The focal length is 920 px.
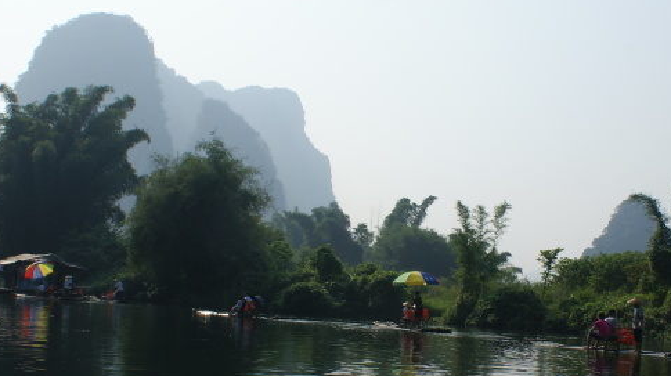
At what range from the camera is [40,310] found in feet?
150

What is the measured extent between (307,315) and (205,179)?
553 inches

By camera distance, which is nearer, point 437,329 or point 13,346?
point 13,346

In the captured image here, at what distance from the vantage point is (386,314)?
186 feet

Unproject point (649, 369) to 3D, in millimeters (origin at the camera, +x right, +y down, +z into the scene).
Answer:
(9072, 5243, 25690)

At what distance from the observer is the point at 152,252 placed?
214ft

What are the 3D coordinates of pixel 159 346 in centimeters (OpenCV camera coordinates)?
(-503, 457, 2654)

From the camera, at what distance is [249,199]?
66.6 meters

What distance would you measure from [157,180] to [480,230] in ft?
80.9

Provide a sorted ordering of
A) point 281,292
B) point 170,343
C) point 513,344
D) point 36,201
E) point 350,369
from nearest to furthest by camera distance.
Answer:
point 350,369 < point 170,343 < point 513,344 < point 281,292 < point 36,201

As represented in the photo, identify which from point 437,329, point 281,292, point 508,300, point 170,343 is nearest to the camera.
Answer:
point 170,343

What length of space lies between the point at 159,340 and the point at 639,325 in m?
16.5

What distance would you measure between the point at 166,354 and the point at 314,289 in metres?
35.4

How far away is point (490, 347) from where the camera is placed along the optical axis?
33190 millimetres

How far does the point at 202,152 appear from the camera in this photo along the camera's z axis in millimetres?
70762

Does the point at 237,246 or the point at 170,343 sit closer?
the point at 170,343

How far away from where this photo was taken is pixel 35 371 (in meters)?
18.5

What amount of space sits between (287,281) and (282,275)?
2.93ft

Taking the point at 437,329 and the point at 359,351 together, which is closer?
the point at 359,351

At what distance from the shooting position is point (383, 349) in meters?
29.9

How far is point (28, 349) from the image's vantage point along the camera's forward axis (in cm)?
2355

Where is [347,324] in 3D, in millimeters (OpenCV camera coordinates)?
(646, 6968, 46606)

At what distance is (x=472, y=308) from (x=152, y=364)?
3453 cm
